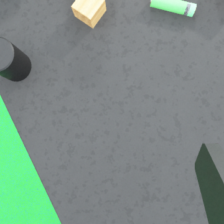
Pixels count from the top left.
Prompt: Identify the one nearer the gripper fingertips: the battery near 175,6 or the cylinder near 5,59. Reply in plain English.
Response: The cylinder.

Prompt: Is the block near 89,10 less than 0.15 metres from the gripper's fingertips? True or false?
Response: False

